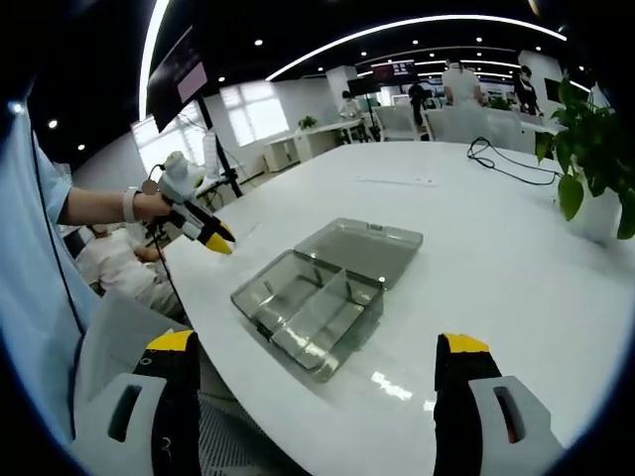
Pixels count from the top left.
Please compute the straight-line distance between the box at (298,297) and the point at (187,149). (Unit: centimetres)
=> 487.0 centimetres
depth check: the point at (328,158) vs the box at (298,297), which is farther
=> The point at (328,158)
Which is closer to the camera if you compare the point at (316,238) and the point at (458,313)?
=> The point at (458,313)
